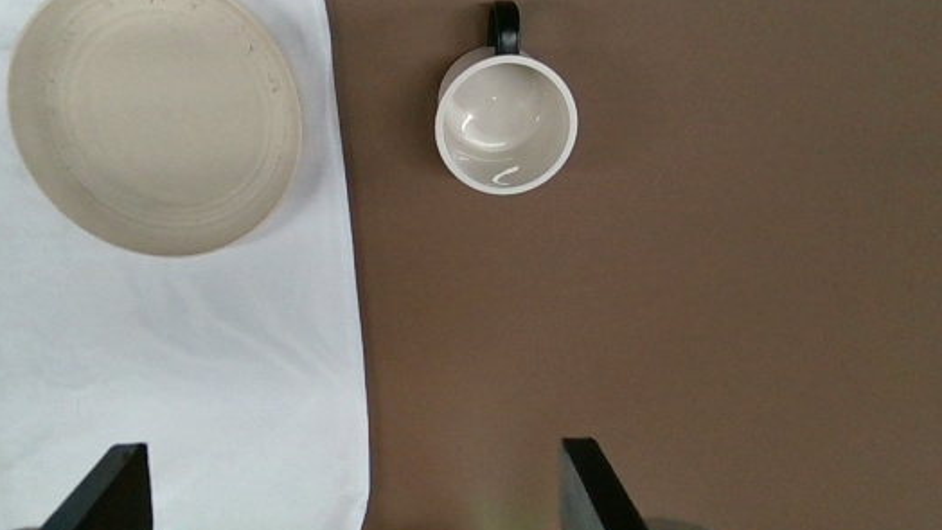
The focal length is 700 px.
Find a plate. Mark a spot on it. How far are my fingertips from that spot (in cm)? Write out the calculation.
Where the fingertips would meet: pixel (356, 453), depth ≈ 16.4 cm
Plate: pixel (155, 106), depth ≈ 54.4 cm
Forward = object depth - fingertip depth = 54.4 - 16.4 = 38.0 cm
Right of the fingertips ≈ -18.2 cm
Down from the fingertips ≈ -13.3 cm
Distance = sqrt(forward^2 + right^2 + down^2) = sqrt(38.0^2 + (-18.2)^2 + (-13.3)^2) = 44.2 cm
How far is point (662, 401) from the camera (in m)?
0.635
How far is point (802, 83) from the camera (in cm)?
53.1
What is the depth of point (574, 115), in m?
0.474
